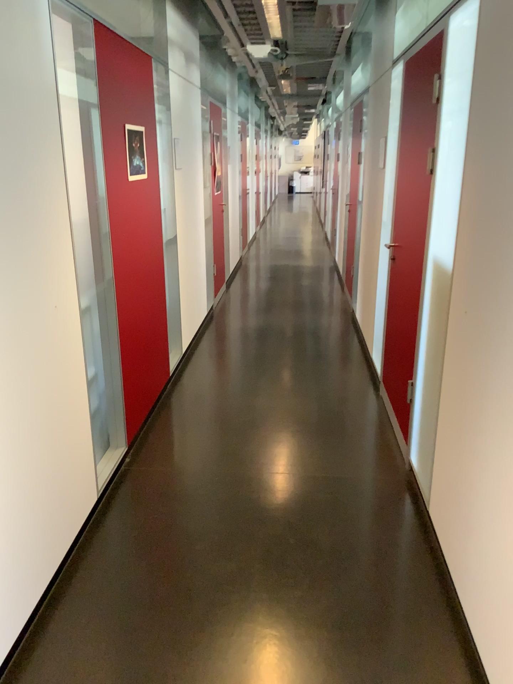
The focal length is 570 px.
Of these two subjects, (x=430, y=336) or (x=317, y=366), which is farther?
(x=317, y=366)

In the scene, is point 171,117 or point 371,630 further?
point 171,117

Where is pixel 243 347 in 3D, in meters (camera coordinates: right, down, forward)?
(-0.10, 0.11, 4.82)

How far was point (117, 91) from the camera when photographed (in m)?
2.81

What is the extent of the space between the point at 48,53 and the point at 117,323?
135 cm

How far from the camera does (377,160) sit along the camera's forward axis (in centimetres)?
431

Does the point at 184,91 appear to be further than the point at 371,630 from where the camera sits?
Yes

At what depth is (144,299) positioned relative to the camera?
337 centimetres

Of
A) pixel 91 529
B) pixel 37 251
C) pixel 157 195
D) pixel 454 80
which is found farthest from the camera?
pixel 157 195

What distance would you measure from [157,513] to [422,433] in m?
1.29

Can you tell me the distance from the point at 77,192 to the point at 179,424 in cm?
161

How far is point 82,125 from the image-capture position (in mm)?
2393

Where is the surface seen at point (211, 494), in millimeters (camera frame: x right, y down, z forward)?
(-216, 778, 2764)

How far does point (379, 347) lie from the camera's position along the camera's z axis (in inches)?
159

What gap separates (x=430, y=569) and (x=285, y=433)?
1.26m

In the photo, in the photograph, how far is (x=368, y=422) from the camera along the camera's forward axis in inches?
138

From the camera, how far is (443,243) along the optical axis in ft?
7.79

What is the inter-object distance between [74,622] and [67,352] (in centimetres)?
97

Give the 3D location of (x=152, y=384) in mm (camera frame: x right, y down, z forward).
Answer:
(-657, 320, 3617)

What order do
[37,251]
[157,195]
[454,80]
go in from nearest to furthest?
1. [37,251]
2. [454,80]
3. [157,195]

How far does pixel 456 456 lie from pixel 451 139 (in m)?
1.26

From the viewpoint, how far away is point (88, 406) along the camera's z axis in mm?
2559

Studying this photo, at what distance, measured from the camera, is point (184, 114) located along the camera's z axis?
174 inches
